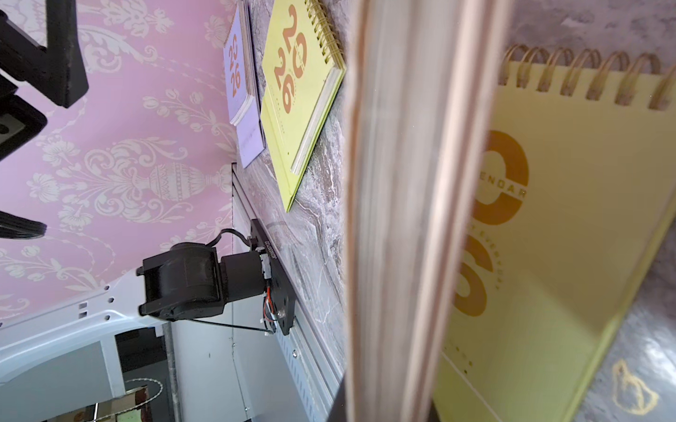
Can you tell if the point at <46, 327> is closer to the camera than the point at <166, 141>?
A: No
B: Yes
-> B: Yes
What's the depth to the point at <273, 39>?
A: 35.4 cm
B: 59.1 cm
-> A: 35.4 cm
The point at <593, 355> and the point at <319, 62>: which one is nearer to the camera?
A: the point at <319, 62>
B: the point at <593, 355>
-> B: the point at <593, 355>
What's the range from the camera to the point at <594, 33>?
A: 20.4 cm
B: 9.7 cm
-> B: 9.7 cm
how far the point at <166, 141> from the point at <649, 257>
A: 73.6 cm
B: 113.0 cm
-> A: 73.6 cm
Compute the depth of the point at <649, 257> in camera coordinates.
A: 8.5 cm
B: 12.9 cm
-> A: 8.5 cm
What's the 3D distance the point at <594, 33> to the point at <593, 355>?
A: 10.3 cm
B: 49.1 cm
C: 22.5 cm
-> A: 10.3 cm
